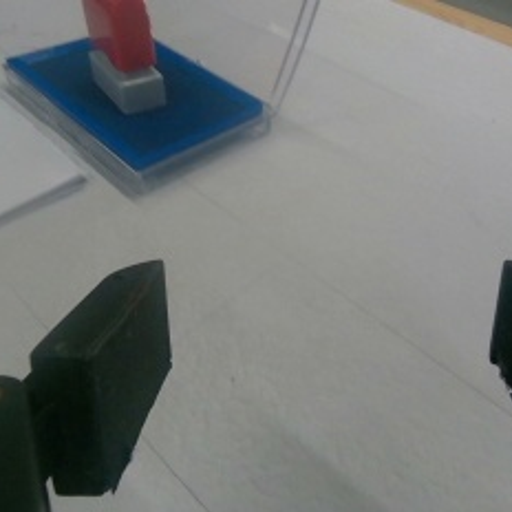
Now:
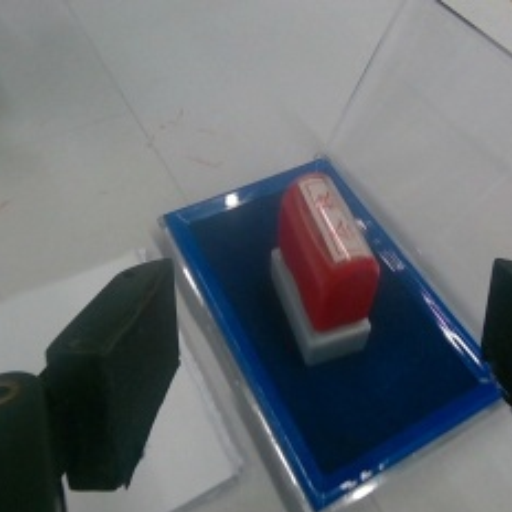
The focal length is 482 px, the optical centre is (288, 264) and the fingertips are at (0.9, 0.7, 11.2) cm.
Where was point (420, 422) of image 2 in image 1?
[207, 127]
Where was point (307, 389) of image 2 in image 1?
[126, 123]
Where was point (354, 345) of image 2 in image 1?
[157, 98]
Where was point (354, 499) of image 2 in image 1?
[167, 163]
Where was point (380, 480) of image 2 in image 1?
[185, 152]
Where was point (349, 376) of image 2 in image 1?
[156, 115]
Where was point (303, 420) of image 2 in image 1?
[124, 135]
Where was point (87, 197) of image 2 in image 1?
out of view
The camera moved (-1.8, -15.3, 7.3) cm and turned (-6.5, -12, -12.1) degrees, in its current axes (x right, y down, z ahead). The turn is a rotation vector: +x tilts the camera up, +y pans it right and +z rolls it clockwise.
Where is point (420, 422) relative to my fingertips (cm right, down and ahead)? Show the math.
Match in image 1: (207, 127)
Lens distortion: small
With the camera's turn undone = (207, 127) rotated by (6.5, 12, 12.1) degrees = (344, 63)
Shift in y = 63 - 422 = -359 px
Pixels from centre = 63 - 264 = -201 px
Depth = (focal length * move down - pixels from centre * move ahead) / shift = (482 * (-15.3) - (-201) * 7.3) / (-359) = (-7374.6 - (-1467.3)) / (-359) = -5907.3 / (-359) = 16.5 cm
Right of the camera = (x - centre x) * depth / focal length = (420 - 288) * 16.5 / 482 = 4.5 cm
Down from the camera = (y - centre y) * depth / focal length = (422 - 264) * 16.5 / 482 = 5.4 cm
Offset = (right, down, depth) - fingertips = (4.5, 5.4, 16.5) - (0.9, 0.7, 11.2) = (3.6, 4.7, 5.3) cm
Between the fingers? no
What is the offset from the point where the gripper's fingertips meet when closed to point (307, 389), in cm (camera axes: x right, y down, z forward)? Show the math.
Match in image 1: (126, 123)
Lens distortion: small
With the camera's turn undone = (126, 123) rotated by (6.5, 12, 12.1) degrees = (266, 48)
Shift in y = 48 - 389 = -341 px
Pixels from centre = 48 - 264 = -216 px
Depth = (focal length * move down - pixels from centre * move ahead) / shift = (482 * (-15.3) - (-216) * 7.3) / (-341) = (-7374.6 - (-1576.8)) / (-341) = -5797.8 / (-341) = 17.0 cm
Right of the camera = (x - centre x) * depth / focal length = (307 - 288) * 17.0 / 482 = 0.7 cm
Down from the camera = (y - centre y) * depth / focal length = (389 - 264) * 17.0 / 482 = 4.4 cm
Offset = (right, down, depth) - fingertips = (0.7, 4.4, 17.0) - (0.9, 0.7, 11.2) = (-0.2, 3.7, 5.8) cm
Between the fingers? no
